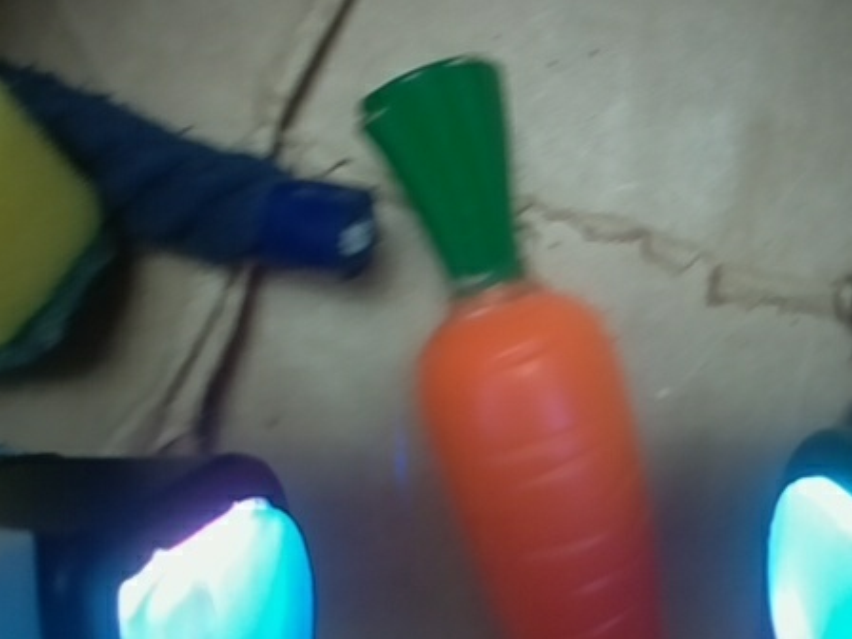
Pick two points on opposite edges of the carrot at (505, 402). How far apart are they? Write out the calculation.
Actual size ≈ 2.9 cm
Opposite edges: (424, 424), (619, 372)
Size in the image = √((619 - 424)² + (424 - 372)²) = 202 px
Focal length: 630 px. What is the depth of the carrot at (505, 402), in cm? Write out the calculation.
Distance = focal length · actual size / size in the image = 630 · 2.9 / 202 = 9.0 cm
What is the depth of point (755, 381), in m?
0.103
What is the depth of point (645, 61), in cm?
10.4
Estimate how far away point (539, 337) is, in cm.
8.4
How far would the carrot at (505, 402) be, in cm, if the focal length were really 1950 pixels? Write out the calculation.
Distance = focal length · actual size / size in the image = 1950 · 2.9 / 202 = 28.0 cm
